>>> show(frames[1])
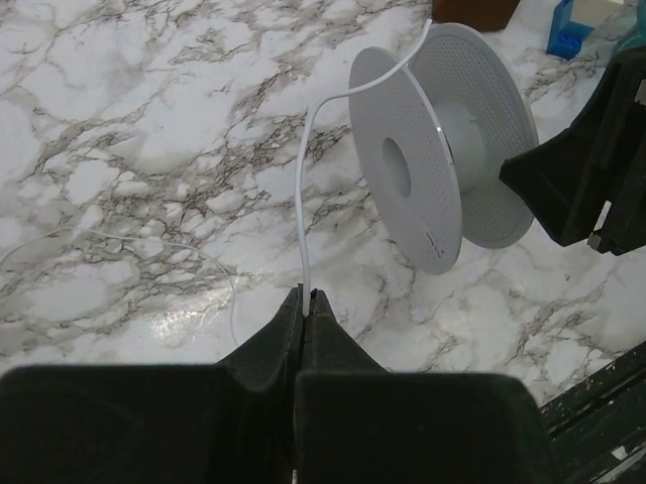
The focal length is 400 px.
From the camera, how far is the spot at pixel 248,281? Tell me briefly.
Somewhere near 42.5 centimeters.
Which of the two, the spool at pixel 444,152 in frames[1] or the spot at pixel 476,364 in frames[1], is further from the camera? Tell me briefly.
The spot at pixel 476,364 in frames[1], by depth.
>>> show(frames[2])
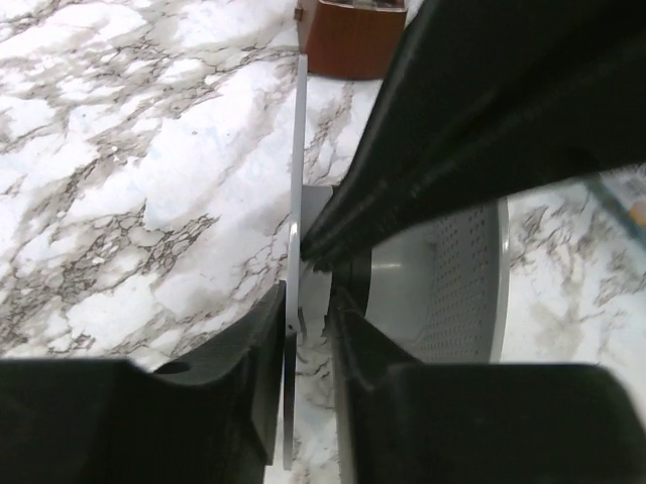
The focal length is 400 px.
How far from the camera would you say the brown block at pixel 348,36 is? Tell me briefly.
Estimated at 34.5 centimeters.
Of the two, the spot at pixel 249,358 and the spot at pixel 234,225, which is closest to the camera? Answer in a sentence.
The spot at pixel 249,358 is in front.
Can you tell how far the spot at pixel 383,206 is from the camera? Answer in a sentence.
The depth is 9.4 centimeters.
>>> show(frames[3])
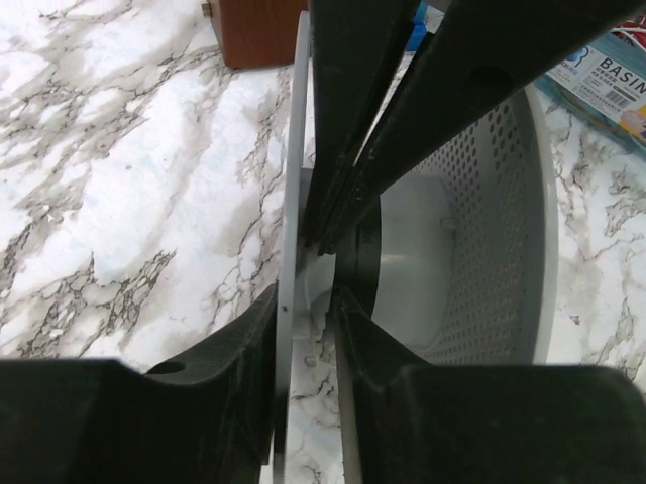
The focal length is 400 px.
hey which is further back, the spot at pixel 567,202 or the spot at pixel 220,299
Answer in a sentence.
It would be the spot at pixel 567,202.
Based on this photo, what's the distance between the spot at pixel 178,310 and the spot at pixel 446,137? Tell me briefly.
Somewhere around 24.2 centimeters.
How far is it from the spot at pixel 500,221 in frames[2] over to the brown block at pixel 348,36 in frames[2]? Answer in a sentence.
They're about 27.2 centimeters apart.
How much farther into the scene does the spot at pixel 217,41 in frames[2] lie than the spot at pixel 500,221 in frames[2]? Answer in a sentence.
It's 23.2 centimeters deeper.
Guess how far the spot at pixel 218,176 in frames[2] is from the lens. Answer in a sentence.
Its depth is about 32.9 centimeters.
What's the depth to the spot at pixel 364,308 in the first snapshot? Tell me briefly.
43.3 centimeters or so.
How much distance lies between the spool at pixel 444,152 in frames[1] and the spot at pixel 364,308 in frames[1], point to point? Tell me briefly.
Around 22.8 centimeters, point to point.
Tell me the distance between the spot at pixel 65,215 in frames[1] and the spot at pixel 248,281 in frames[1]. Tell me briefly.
Somewhere around 20.6 centimeters.
